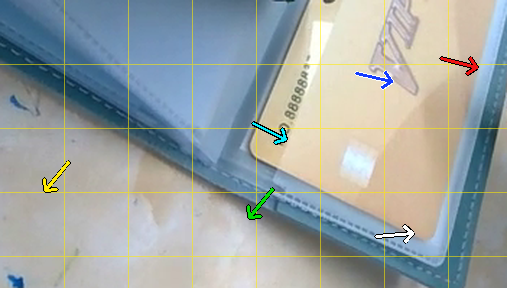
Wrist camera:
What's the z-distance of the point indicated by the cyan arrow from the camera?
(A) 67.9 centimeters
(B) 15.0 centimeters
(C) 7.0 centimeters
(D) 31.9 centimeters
B
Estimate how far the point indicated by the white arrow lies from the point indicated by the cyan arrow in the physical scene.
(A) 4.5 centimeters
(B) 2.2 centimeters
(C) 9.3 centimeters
A
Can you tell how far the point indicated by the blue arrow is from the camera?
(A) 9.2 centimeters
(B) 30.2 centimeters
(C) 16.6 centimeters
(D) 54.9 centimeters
C
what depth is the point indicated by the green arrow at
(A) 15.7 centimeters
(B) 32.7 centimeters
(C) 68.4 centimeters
A
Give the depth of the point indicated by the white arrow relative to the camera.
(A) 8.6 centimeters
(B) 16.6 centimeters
B
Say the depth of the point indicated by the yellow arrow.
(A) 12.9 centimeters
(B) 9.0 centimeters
A
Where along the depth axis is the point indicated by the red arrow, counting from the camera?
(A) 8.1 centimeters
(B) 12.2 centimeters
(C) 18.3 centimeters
C
